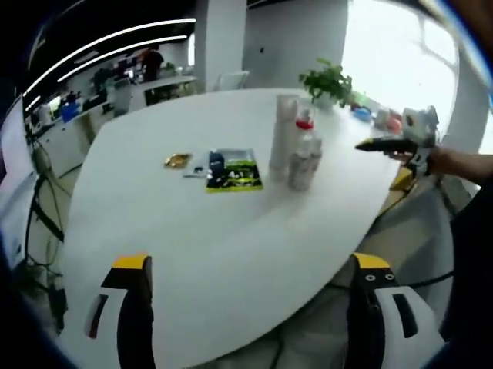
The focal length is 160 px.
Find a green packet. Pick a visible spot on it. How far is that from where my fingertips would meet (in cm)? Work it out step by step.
Where the fingertips would meet: at (247, 246), depth ≈ 12.4 cm
Green packet: at (233, 169), depth ≈ 38.3 cm
Forward = object depth - fingertip depth = 38.3 - 12.4 = 25.9 cm
Right of the fingertips ≈ -3.6 cm
Down from the fingertips ≈ -8.4 cm
Total distance = sqrt(forward^2 + right^2 + down^2) = sqrt(25.9^2 + (-3.6)^2 + (-8.4)^2) = 27.5 cm
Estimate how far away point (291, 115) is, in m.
0.281
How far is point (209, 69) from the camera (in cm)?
224.9
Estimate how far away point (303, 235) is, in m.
0.268
